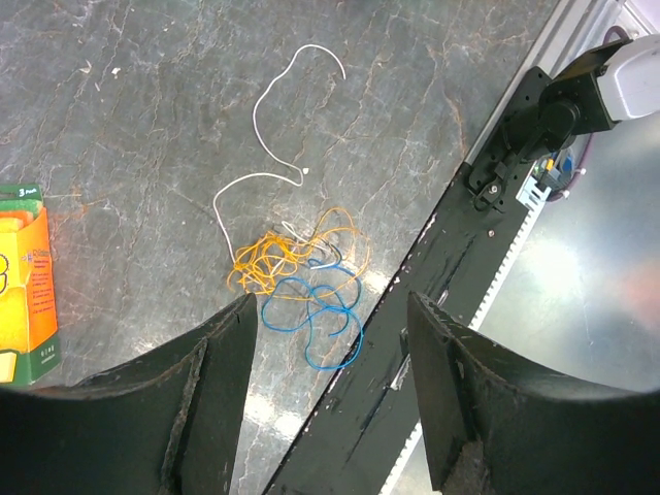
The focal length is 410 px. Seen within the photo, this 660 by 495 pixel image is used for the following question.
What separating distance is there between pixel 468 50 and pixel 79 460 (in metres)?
0.570

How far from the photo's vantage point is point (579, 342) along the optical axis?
0.543m

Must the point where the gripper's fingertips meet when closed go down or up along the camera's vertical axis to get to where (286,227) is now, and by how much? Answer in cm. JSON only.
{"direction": "up", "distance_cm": 4.2}

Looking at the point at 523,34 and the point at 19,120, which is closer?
the point at 19,120

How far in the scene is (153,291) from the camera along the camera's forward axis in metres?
0.385

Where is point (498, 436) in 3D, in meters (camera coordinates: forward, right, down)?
(0.066, 0.027, 0.031)

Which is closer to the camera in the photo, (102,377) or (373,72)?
(102,377)

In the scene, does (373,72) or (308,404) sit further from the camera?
(373,72)

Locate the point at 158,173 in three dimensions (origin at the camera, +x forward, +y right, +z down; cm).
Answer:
(38.9, -17.2, -7.2)

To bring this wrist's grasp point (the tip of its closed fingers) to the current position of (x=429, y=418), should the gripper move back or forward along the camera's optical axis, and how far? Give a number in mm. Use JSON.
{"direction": "back", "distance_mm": 37}

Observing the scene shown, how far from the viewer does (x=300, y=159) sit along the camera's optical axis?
43.4 centimetres

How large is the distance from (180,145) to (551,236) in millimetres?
469

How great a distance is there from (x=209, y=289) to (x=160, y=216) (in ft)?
0.280

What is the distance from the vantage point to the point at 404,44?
479 millimetres

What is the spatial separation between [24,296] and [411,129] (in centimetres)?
40.9

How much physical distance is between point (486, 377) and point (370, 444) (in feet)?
1.378

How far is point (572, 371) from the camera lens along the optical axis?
1.766 feet

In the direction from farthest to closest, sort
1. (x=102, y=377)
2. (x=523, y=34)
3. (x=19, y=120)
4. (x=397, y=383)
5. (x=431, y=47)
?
(x=523, y=34)
(x=431, y=47)
(x=397, y=383)
(x=19, y=120)
(x=102, y=377)

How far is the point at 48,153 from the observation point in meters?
0.361

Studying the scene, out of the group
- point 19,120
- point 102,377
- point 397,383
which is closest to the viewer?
point 102,377

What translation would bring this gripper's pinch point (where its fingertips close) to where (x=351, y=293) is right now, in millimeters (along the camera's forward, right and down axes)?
(298, 19, 30)

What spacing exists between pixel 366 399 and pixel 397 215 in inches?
8.29

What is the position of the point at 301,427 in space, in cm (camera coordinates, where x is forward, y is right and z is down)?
(42.6, -3.7, 18.9)

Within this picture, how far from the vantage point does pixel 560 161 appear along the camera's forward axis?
0.541 meters

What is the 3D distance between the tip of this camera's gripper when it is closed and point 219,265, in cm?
28.0

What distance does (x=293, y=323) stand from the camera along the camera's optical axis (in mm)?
426

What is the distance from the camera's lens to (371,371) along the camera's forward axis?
0.450 m
